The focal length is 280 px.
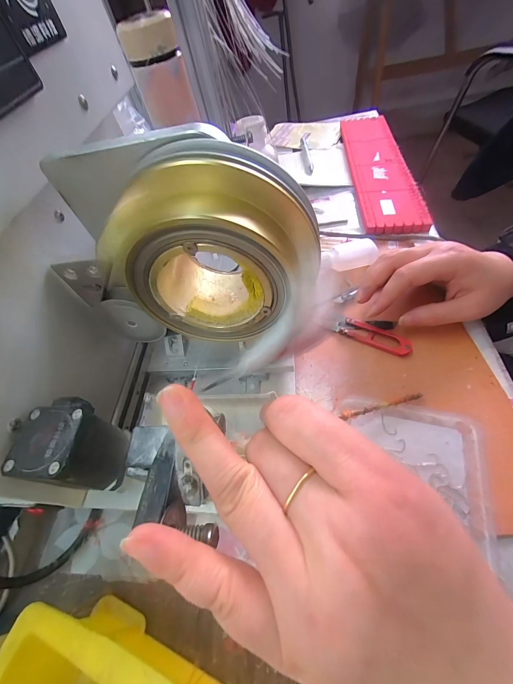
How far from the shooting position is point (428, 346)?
10.86 inches

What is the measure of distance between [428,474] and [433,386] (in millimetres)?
77

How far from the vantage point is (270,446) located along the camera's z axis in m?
0.112

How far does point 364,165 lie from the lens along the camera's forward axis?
457mm

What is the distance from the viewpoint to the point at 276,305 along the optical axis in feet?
0.549

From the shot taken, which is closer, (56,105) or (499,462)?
(56,105)

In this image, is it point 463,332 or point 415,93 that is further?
point 415,93

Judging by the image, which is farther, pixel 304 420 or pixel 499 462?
pixel 499 462

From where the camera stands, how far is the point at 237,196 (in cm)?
13.3

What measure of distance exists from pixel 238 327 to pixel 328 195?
0.368 m

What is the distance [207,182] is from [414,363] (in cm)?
24.0

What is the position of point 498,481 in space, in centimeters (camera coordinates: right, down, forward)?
(17.6, 10.1, 20.6)

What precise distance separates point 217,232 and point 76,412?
5.57 inches

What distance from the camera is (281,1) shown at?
3.428 ft

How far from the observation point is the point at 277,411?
11.5 centimetres

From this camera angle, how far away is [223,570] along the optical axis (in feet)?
0.304

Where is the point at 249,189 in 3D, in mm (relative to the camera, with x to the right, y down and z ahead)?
(-3, -70, 130)

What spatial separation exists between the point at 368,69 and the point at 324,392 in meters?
1.771

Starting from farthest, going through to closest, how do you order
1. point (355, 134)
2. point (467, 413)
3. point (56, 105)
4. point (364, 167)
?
1. point (355, 134)
2. point (364, 167)
3. point (467, 413)
4. point (56, 105)

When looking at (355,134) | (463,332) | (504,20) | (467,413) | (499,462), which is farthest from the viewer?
(504,20)

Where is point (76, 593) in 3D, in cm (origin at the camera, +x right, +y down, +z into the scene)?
(-13.9, 19.3, 21.8)

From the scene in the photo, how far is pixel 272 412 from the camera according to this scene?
116mm

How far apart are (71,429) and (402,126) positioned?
207.4 centimetres
